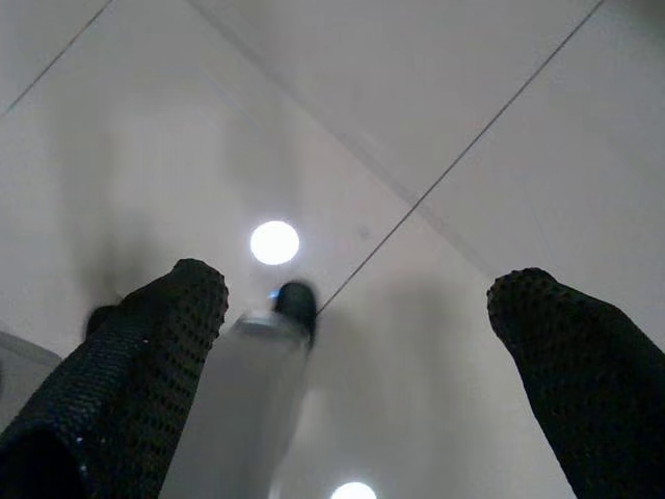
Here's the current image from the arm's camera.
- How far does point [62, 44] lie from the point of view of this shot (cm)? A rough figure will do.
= 61
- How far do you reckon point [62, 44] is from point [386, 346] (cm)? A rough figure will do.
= 65
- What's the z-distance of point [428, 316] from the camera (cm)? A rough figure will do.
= 58
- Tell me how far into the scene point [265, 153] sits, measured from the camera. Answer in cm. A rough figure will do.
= 60
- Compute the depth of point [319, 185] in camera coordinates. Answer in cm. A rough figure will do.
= 59
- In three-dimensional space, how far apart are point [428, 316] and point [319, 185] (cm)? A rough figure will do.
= 24
